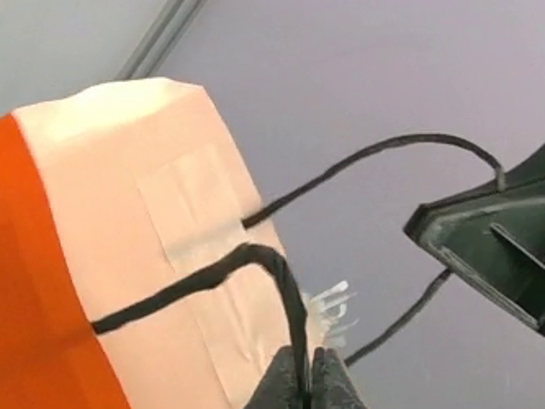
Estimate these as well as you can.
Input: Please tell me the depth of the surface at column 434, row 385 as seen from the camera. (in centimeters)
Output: 88.4 cm
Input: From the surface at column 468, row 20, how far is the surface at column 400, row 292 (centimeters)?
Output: 34.1 cm
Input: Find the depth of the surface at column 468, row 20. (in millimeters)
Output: 836 mm
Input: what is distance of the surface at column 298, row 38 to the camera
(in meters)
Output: 0.941 m
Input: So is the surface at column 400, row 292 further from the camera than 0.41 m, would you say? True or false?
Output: true
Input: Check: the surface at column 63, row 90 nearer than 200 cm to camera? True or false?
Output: true
